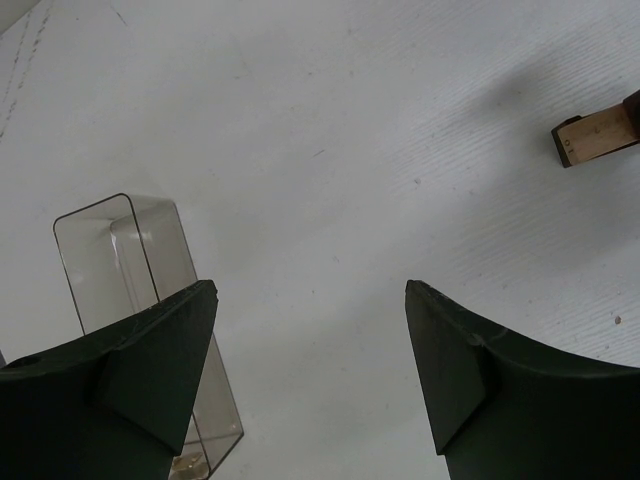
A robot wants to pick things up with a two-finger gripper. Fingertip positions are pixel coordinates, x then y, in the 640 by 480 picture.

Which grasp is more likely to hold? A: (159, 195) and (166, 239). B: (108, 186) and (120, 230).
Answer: B

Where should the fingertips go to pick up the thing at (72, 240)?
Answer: [[111, 187], [115, 230]]

